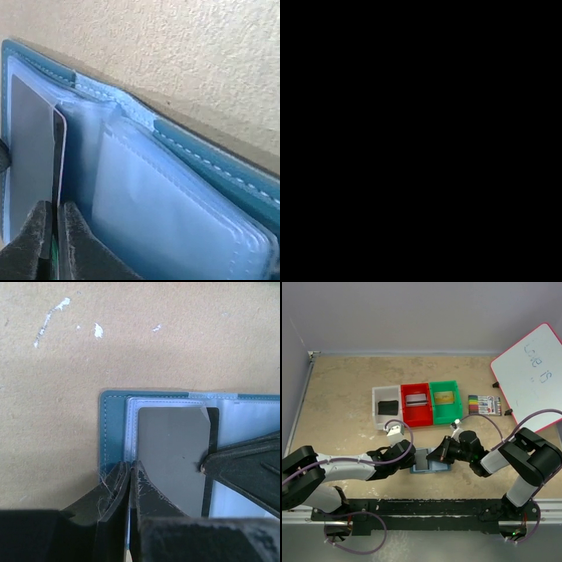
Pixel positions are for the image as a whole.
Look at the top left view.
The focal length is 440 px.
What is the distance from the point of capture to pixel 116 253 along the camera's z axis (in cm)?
13.4

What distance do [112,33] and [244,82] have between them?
0.048m

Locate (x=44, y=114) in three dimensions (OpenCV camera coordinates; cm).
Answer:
(-3.3, -0.9, 14.9)

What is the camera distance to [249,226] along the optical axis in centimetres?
9.9

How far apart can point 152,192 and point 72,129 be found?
3.8 cm

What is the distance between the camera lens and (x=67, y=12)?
148 millimetres

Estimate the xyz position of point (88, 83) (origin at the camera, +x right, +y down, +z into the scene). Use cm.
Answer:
(-1.7, -1.8, 14.2)

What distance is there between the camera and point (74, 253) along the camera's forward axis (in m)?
0.094

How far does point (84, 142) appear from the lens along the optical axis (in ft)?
0.456

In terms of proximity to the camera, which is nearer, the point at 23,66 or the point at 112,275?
the point at 112,275

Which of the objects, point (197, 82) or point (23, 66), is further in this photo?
point (23, 66)

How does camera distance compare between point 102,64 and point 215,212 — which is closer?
point 215,212

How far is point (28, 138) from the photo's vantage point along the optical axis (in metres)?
0.162

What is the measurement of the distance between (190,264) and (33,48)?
4.06 inches

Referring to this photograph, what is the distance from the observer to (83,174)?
0.466 ft

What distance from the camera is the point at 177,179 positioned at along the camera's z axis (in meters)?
0.113

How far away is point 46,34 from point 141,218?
7.9 centimetres
